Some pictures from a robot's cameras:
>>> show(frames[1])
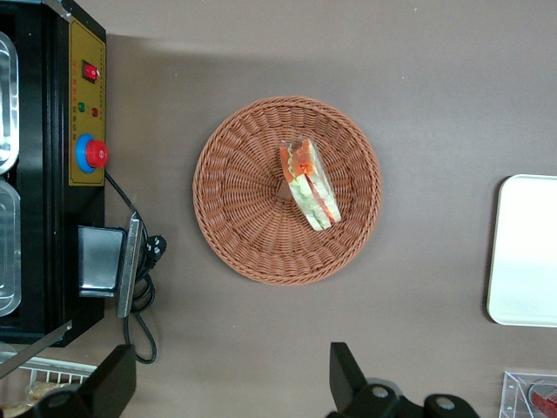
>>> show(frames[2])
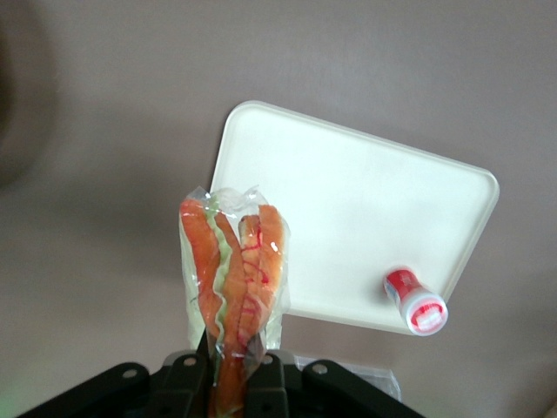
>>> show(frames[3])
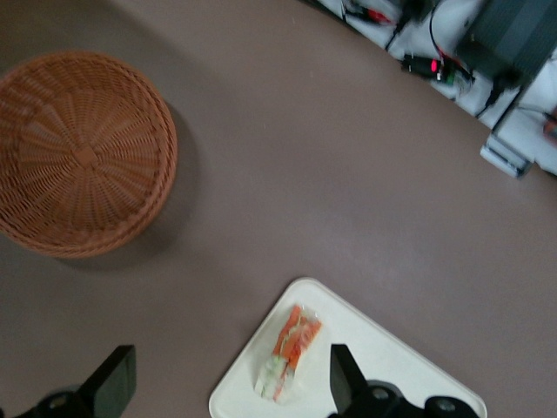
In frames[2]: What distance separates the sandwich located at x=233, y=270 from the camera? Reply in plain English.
About 127 mm.

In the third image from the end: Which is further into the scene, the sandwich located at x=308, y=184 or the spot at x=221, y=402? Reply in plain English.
Looks like the spot at x=221, y=402.

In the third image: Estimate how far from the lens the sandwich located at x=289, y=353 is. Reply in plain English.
I'd estimate 506 mm.

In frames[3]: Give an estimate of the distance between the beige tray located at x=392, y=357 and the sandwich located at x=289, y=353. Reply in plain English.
The distance is about 162 mm.

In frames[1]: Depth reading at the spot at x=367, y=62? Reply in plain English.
Estimated at 560 mm.

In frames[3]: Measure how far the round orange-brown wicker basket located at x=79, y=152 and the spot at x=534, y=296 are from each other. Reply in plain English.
The distance is about 743 mm.

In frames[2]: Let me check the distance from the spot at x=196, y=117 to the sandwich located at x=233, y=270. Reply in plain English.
roughly 310 mm

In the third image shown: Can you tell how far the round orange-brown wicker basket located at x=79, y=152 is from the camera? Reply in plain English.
Maybe 506 mm.

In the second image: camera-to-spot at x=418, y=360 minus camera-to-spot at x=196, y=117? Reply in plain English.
The spot at x=418, y=360 is farther by 156 mm.

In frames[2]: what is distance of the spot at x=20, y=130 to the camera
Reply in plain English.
Approximately 378 mm.

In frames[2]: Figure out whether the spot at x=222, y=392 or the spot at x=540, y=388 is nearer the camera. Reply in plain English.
Going with the spot at x=222, y=392.

